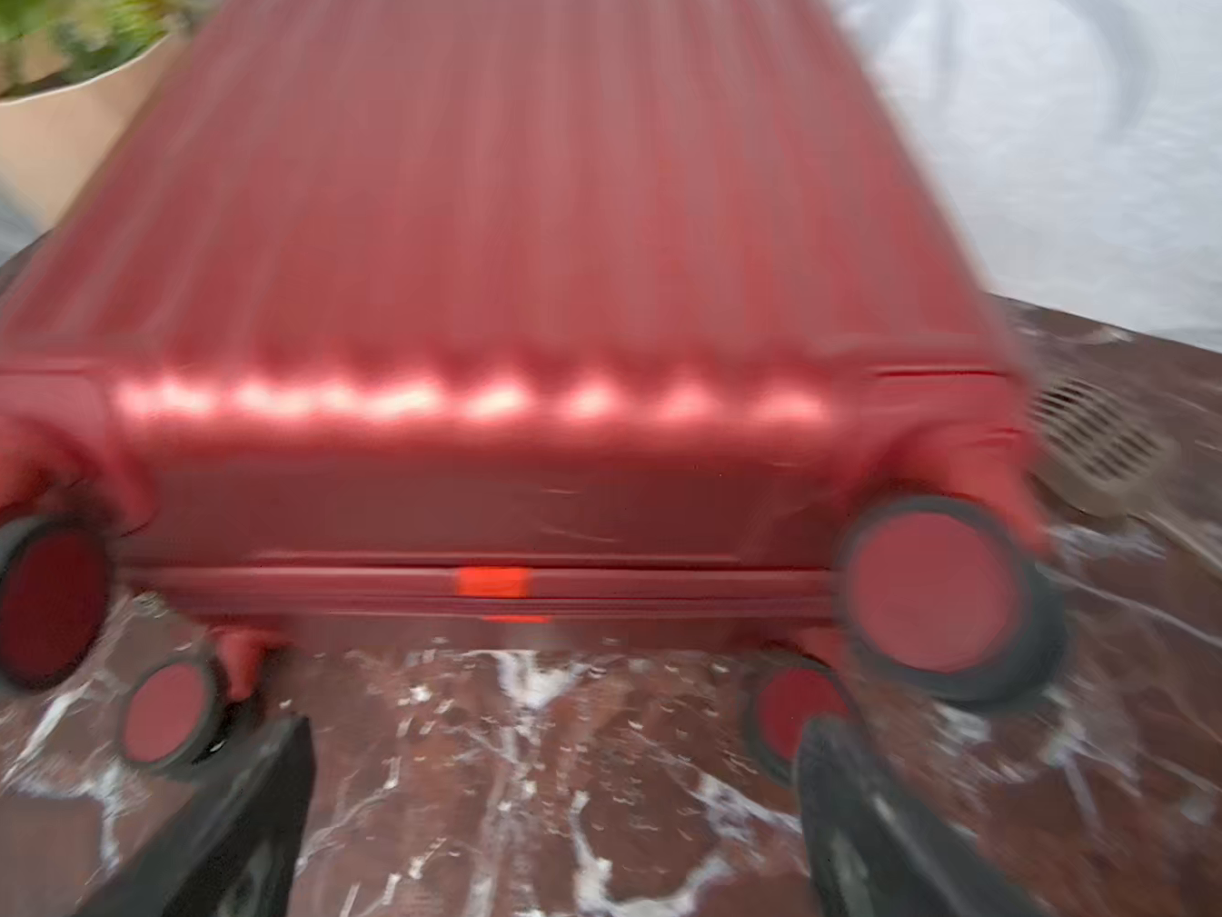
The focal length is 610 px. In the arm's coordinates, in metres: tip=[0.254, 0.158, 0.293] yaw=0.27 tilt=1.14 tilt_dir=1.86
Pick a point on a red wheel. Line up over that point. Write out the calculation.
Red wheel: at (797, 692)
Spot straight below the gripper: (572, 861)
Gap right in the image ≈ 0.120 m
Gap up in the image ≈ 0.067 m
Image right, in the arm's axes = (cos(yaw), sin(yaw)) = (cos(0.27), sin(0.27)) = (0.964, 0.267)
Image up, in the arm's axes = (-sin(yaw), cos(yaw)) = (-0.267, 0.964)
Move = gap right * image right + gap up * image up = 0.120 * (0.964, 0.267) + 0.067 * (-0.267, 0.964) = (0.098, 0.097) m
Target = tip + move = (0.254, 0.158) + (0.098, 0.097) = (0.352, 0.255) m
Distance to move = sqrt(0.098^2 + 0.097^2) = 0.138 m
Lined up before the move (within 0.02 m)? 0.138 >= 0.02, so no
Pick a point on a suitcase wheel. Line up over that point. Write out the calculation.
Suitcase wheel: at (34, 585)
Spot straight below the gripper: (572, 861)
Gap right in the image ≈ -0.175 m
Gap up in the image ≈ 0.057 m
Image right, in the arm's axes = (cos(yaw), sin(yaw)) = (cos(0.27), sin(0.27)) = (0.964, 0.267)
Image up, in the arm's axes = (-sin(yaw), cos(yaw)) = (-0.267, 0.964)
Move = gap right * image right + gap up * image up = -0.175 * (0.964, 0.267) + 0.057 * (-0.267, 0.964) = (-0.184, 0.008) m
Target = tip + move = (0.254, 0.158) + (-0.184, 0.008) = (0.070, 0.166) m
Distance to move = sqrt((-0.184)^2 + 0.008^2) = 0.184 m
Lined up before the move (within 0.02 m)? 0.184 >= 0.02, so no
